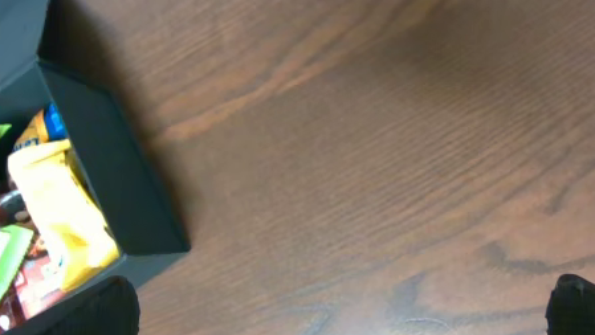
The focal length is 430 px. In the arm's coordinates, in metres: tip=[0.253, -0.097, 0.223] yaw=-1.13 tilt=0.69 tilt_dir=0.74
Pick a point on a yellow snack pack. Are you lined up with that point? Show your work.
Yellow snack pack: pixel (65, 212)
Spot straight below the gripper: (412, 268)
Error right in the image ≈ -0.241 m
Error up in the image ≈ 0.037 m
Image right, in the arm's axes = (cos(yaw), sin(yaw)) = (cos(-1.13), sin(-1.13)) = (0.427, -0.904)
Image up, in the arm's axes = (-sin(yaw), cos(yaw)) = (0.904, 0.427)
Move = error right × image right + error up × image up = -0.241 × (0.427, -0.904) + 0.037 × (0.904, 0.427) = (-0.069, 0.234) m
Goal = tip + move = (0.253, -0.097) + (-0.069, 0.234) = (0.184, 0.137) m
Distance to move = √((-0.069)² + 0.234²) = 0.244 m
Lined up (within 0.02 m)? 0.244 ≥ 0.02, so no
